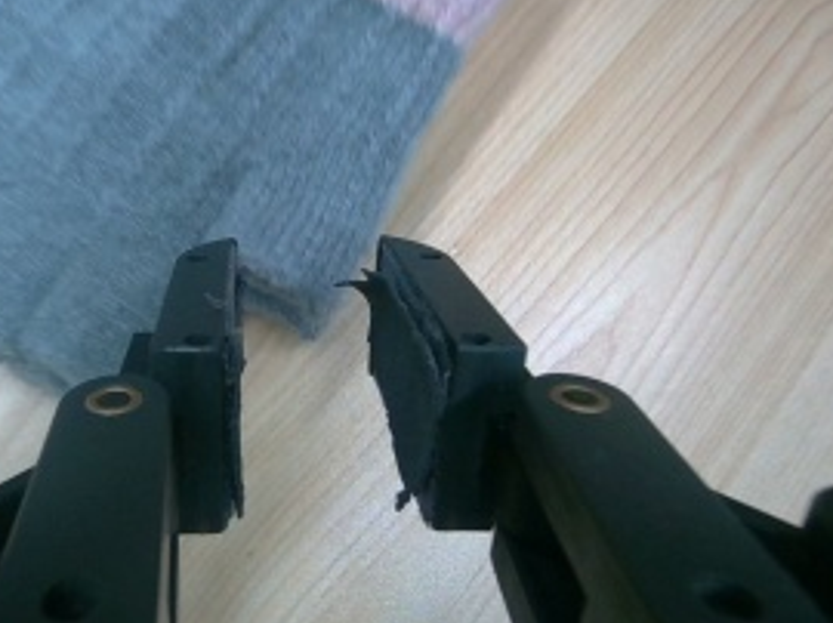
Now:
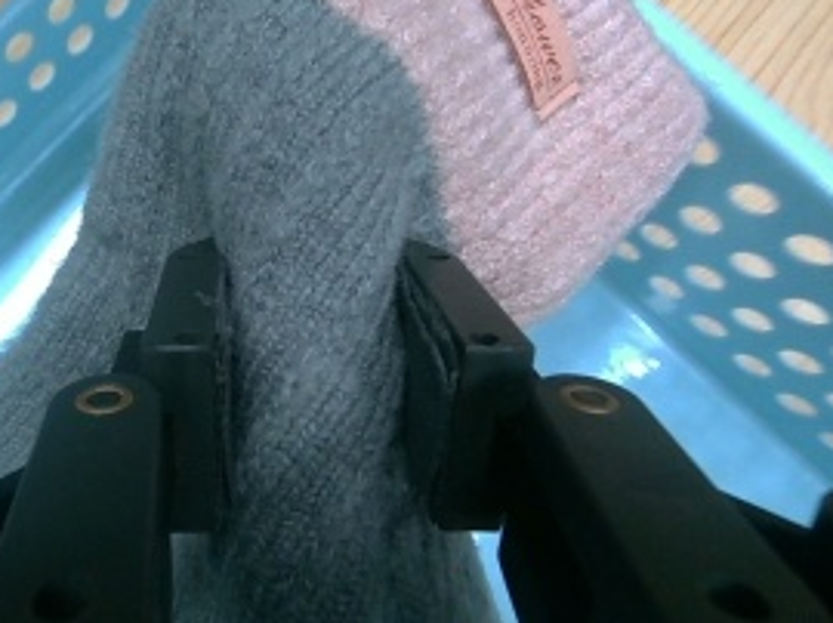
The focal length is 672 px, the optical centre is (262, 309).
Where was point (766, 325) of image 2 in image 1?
out of view
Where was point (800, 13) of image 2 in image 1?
out of view
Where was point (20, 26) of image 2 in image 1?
out of view
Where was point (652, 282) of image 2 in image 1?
out of view
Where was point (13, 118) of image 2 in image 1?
out of view
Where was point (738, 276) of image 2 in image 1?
out of view
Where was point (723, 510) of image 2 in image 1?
on the gripper
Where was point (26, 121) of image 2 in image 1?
out of view
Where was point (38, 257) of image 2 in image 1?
out of view
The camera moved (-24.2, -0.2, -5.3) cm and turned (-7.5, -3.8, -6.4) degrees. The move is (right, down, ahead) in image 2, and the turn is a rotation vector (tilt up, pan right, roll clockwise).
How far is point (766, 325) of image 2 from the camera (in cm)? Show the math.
Match in image 1: out of view, so can't triangulate
Depth by eye ≈ 16.0 cm
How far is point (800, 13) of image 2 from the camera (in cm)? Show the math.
Match in image 1: out of view, so can't triangulate
Depth by eye ≈ 20.9 cm
